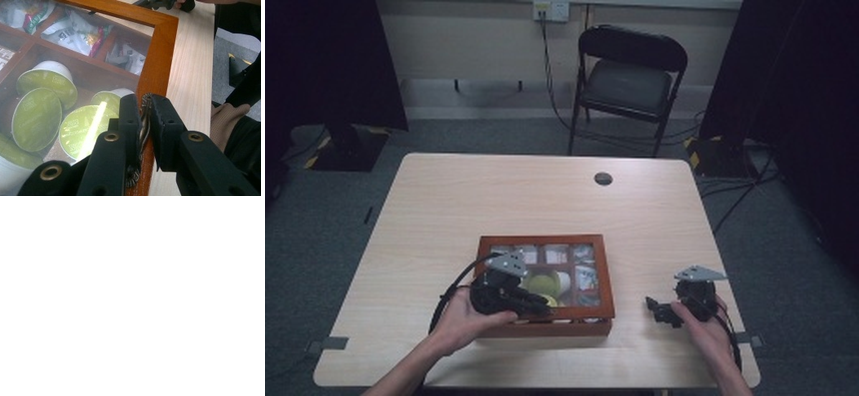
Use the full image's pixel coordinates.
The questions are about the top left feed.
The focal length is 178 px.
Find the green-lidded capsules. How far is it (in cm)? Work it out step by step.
Pixel: (37, 118)
Opposite edges: (14, 112), (59, 127)
Span in the image = √((59 - 14)² + (127 - 112)²) = 47 px
Real span ≈ 3.1 cm
Depth = focal length · real span / span in the image = 178 · 3.1 / 47 = 11.7 cm
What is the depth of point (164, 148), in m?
0.080
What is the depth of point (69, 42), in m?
0.173
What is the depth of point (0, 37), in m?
0.166
